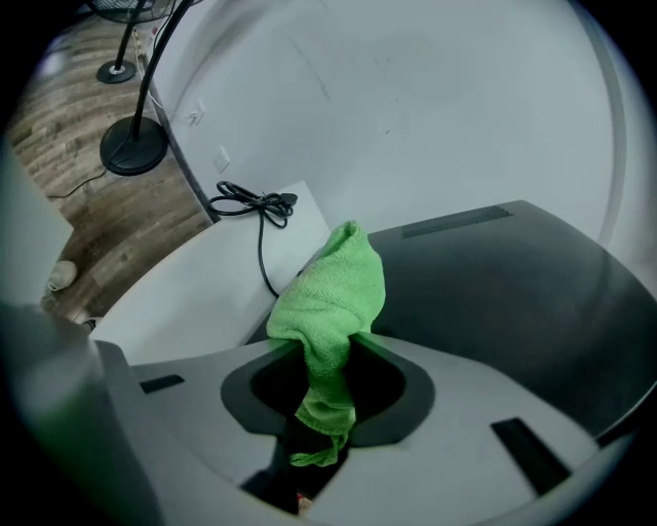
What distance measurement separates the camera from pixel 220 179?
0.616 m

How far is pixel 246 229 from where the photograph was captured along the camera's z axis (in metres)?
0.237

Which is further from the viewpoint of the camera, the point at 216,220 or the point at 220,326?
the point at 216,220

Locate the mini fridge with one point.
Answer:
(493, 283)

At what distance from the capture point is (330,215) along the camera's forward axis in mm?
570

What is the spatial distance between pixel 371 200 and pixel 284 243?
1.102 feet

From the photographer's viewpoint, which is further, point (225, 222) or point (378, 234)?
point (378, 234)

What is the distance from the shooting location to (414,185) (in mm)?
423

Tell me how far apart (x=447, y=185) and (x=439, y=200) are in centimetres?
5.4

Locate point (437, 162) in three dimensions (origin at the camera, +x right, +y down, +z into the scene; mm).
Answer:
(313, -282, 361)

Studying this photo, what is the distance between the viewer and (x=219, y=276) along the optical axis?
0.188m

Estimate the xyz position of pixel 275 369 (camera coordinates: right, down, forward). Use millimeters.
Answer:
(-27, 53, 64)

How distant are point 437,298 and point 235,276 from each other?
0.839 ft

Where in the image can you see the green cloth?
(335, 293)

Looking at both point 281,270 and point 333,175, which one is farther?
point 333,175

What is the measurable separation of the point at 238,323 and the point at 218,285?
0.207ft

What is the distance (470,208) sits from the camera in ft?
1.300

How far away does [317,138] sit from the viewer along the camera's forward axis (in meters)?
0.420

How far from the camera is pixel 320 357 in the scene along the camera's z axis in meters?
0.086
